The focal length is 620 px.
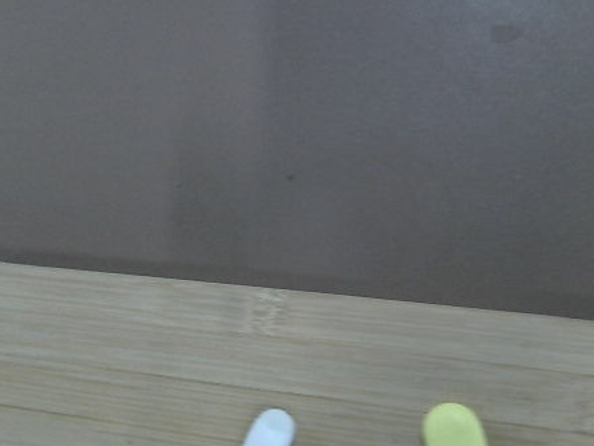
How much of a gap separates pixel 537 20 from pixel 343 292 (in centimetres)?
14.4

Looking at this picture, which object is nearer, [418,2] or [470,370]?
[470,370]

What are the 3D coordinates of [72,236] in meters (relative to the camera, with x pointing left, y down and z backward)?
(0.108, 0.007, -0.301)

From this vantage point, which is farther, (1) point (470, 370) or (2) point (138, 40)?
(2) point (138, 40)

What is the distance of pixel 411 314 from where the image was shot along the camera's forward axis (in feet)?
0.819

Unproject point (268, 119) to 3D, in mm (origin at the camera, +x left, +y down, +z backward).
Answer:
(13, -48, -286)

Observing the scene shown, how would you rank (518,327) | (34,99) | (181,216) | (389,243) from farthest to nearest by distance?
(34,99) → (181,216) → (389,243) → (518,327)

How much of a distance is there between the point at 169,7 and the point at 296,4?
0.206 feet

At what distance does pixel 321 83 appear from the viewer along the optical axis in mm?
283

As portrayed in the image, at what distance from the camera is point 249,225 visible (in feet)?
0.930

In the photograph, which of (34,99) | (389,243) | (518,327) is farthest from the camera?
(34,99)

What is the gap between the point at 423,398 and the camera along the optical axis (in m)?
0.245

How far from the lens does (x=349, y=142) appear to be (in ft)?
0.912

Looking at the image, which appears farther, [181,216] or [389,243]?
[181,216]

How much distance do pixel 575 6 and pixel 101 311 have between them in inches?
9.67

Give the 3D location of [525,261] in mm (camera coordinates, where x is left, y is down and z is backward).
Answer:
(-96, 16, -258)

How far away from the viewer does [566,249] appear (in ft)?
0.839

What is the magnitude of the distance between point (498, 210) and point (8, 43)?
254 millimetres

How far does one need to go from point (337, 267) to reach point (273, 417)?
0.069 m

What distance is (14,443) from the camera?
0.280 meters

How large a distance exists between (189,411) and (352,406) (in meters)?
0.070

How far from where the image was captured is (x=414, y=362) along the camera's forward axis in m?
0.248

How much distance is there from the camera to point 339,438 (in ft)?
0.824
